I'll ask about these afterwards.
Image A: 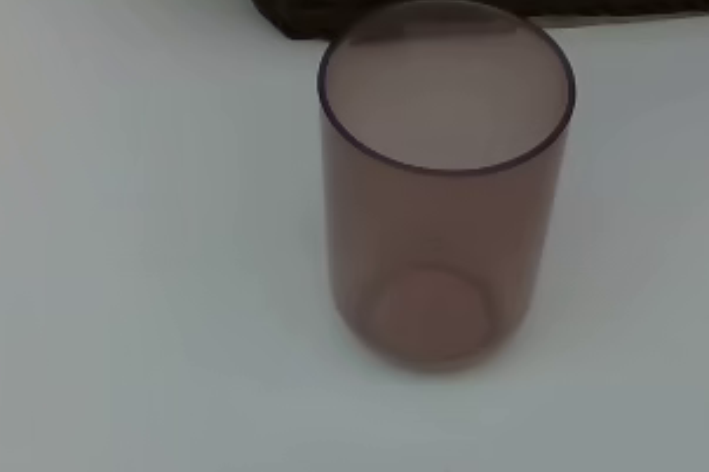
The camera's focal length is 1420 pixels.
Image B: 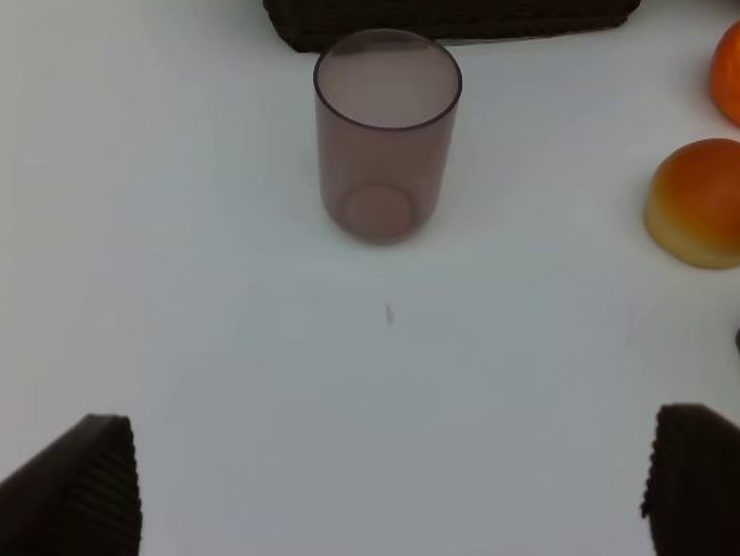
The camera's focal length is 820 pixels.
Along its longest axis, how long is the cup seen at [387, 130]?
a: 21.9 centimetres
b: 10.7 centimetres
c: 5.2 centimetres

b: 10.7 centimetres

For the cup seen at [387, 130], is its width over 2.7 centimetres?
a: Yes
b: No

a: Yes

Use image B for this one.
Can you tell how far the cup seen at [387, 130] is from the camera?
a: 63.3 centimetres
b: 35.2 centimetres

b: 35.2 centimetres

